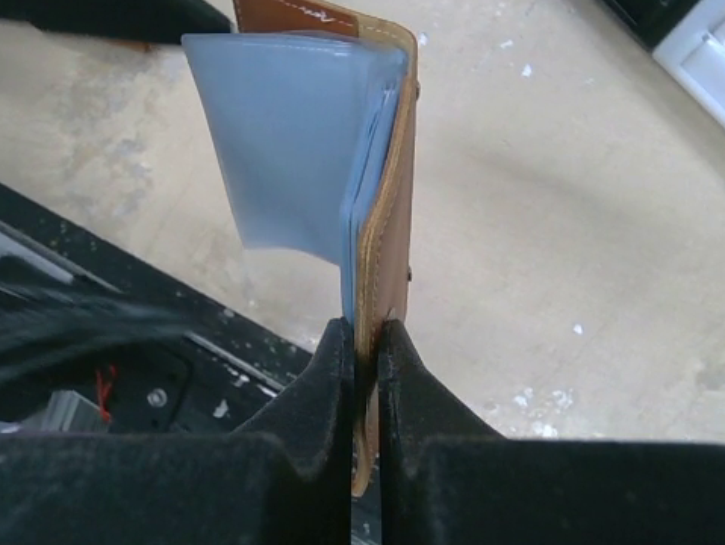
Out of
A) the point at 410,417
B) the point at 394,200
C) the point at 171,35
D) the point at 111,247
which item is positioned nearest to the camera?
the point at 410,417

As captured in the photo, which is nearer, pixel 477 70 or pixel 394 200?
pixel 394 200

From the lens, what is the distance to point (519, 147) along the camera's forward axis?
0.37m

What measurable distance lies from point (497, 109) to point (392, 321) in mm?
274

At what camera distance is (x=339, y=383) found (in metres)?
0.10

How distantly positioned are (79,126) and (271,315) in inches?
8.78

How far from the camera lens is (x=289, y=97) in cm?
17.8

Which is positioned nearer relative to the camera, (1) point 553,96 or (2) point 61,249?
(1) point 553,96

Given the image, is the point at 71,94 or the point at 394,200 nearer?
the point at 394,200

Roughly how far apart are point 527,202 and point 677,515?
1.176 feet

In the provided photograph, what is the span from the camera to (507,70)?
0.37 m

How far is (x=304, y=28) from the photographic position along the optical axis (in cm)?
17.6

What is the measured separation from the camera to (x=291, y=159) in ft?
0.64

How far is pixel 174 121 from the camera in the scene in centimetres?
44.9

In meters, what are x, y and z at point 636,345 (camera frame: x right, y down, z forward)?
(0.168, 0.045, 0.359)

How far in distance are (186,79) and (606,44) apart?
293 millimetres

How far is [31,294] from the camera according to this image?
13.0 centimetres

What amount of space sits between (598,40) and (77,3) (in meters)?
0.30

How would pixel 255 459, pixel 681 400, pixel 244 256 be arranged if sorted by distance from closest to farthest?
pixel 255 459 → pixel 681 400 → pixel 244 256

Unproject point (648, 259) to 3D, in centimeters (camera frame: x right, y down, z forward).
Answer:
(17.3, -0.8, 35.5)

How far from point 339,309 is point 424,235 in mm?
79

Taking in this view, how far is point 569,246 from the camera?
368mm

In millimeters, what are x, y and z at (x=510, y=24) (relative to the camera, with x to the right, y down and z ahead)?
(94, -156, 372)
